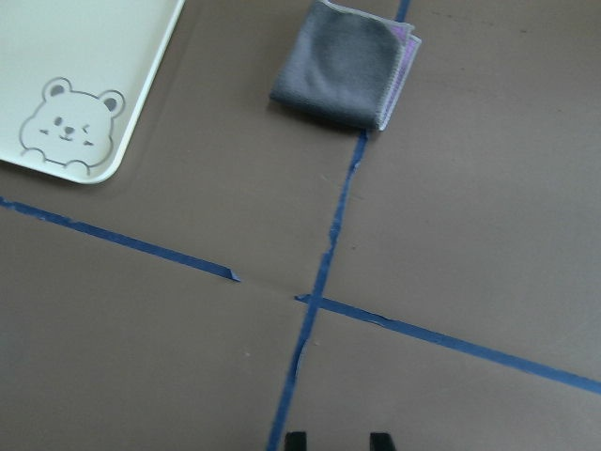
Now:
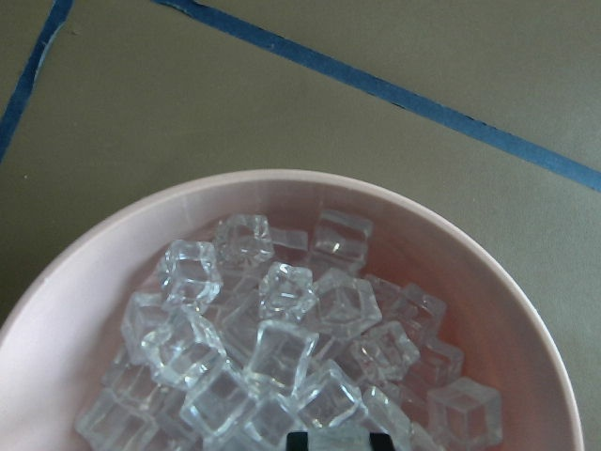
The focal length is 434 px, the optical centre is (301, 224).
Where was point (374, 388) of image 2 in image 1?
out of view
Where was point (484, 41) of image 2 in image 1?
[574, 321]
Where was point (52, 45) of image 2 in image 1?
[303, 354]
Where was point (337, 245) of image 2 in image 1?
out of view
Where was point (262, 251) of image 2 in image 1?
out of view
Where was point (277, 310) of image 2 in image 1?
out of view
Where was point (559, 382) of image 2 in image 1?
out of view
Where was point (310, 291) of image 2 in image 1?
out of view
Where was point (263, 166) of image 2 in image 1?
[446, 420]
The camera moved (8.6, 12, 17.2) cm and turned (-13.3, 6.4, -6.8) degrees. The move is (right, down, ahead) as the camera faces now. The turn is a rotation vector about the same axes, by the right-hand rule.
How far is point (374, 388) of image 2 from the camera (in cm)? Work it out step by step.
Same point in image 1: out of view, so can't triangulate
Depth ~ 18.0 cm
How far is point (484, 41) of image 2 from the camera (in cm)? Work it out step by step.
Same point in image 1: (574, 321)
Lens distortion: small
Without the rotation = (574, 321) rotated by (13.3, -6.4, 6.8) degrees = (497, 242)
Parallax in y = 242 - 41 = 201 px
Pixels from centre = 242 - 224 = 18 px
Depth = (focal length * move down - pixels from centre * move ahead) / parallax = (434 * 12 - 18 * 17.2) / 201 = (5208 - 309.6) / 201 = 4898.4 / 201 = 24.4 cm
